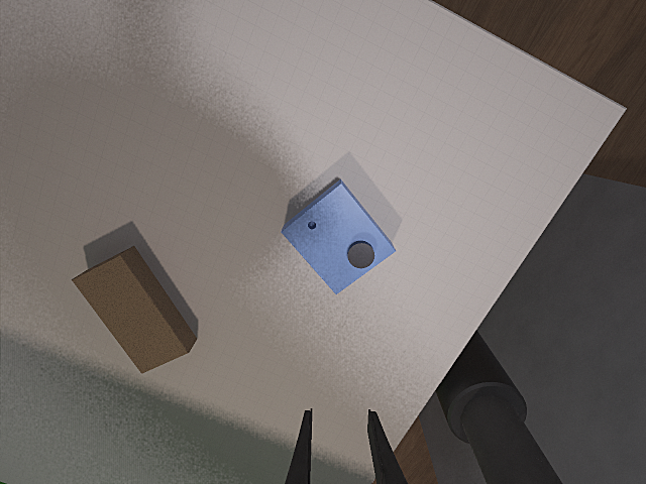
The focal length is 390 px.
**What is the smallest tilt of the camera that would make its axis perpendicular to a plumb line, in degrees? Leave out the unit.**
72

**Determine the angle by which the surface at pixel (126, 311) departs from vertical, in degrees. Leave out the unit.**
90

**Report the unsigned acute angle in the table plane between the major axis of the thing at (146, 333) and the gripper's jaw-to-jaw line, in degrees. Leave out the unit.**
62

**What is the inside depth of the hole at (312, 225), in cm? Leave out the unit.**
1

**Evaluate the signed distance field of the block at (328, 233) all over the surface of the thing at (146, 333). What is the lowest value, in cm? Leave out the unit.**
15

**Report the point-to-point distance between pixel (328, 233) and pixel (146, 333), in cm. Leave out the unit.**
22

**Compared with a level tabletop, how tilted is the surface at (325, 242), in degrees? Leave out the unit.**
0

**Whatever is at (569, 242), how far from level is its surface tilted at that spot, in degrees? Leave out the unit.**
90

